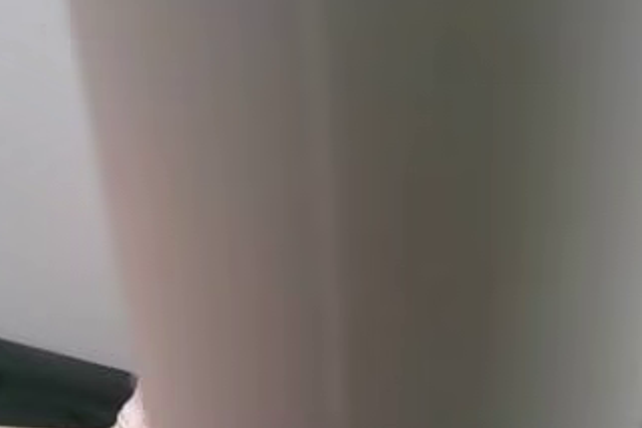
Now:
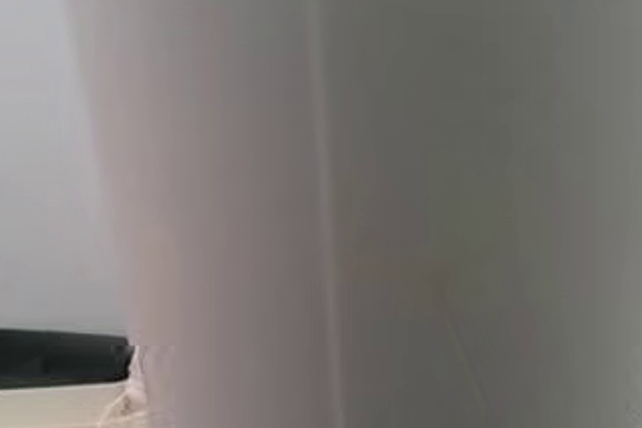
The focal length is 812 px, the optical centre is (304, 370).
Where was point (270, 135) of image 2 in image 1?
out of view
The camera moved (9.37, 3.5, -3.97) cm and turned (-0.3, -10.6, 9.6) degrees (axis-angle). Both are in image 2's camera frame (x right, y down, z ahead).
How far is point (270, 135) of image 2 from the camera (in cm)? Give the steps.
Match in image 1: out of view, so can't triangulate
Estimated depth: about 5.1 cm
